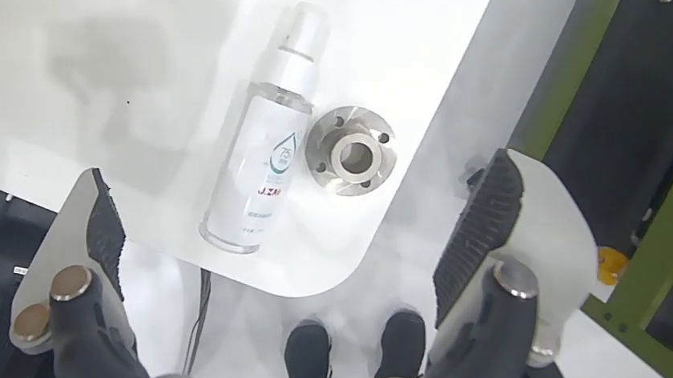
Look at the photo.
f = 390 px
The white spray bottle appears at a camera distance of 21.2 centimeters.
The small metal flange appears at a camera distance of 22.9 centimeters.
The longest visible dimension of the white spray bottle is 15.6 centimeters.
The span of the white spray bottle from edge to edge is 4.1 centimeters.
The distance separating the small metal flange @ column 352, row 150 and the white spray bottle @ column 268, row 136 is roughly 5.2 centimeters.
